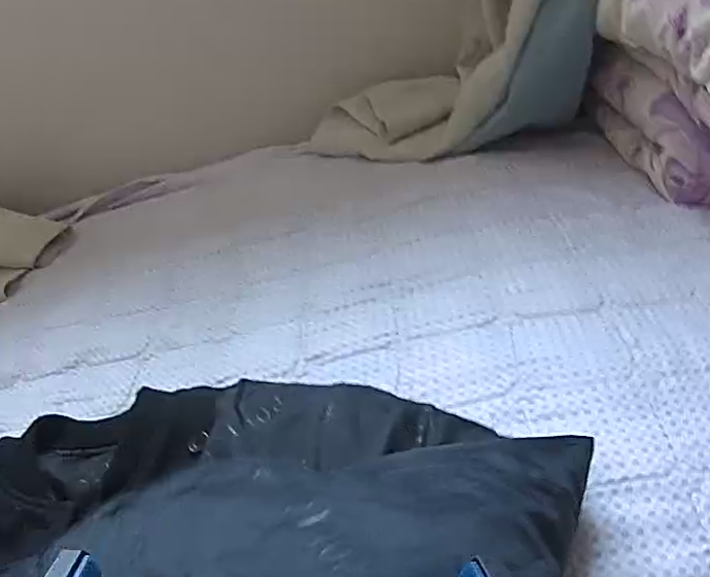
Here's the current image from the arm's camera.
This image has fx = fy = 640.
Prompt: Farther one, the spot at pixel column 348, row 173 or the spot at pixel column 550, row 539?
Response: the spot at pixel column 348, row 173

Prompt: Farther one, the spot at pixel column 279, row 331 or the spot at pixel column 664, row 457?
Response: the spot at pixel column 279, row 331

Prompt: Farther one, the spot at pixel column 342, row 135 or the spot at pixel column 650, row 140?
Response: the spot at pixel column 342, row 135

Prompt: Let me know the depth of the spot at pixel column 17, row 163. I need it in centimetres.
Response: 85.6 centimeters

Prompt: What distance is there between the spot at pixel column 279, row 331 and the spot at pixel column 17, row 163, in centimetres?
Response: 60.9 centimeters

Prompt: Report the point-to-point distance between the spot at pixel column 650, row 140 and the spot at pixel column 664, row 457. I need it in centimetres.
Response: 35.1 centimeters

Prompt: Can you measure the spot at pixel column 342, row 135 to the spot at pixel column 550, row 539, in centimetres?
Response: 64.1 centimeters

